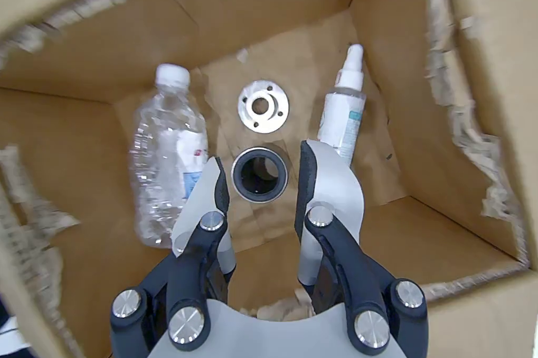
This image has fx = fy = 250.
Query: I need the width of the round metal flange @ x=262, y=100.
a. 0.029 metres
b. 0.057 metres
Result: b.
Query: Depth of the white spray bottle from the viewer?
a. 0.068 metres
b. 0.159 metres
c. 0.243 metres
d. 0.104 metres
Result: c.
Query: If I'm looking through this camera, how far away is the cardboard box?
a. 0.121 metres
b. 0.069 metres
Result: a.
